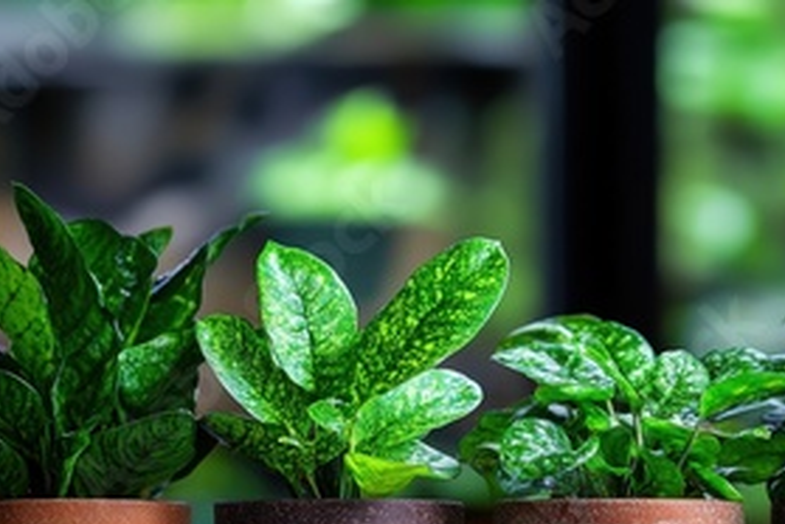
**Question:** Find the distance between the green leafy plant near (628, 415) and the camera. I need it in metres. Number only.
**Answer:** 1.50

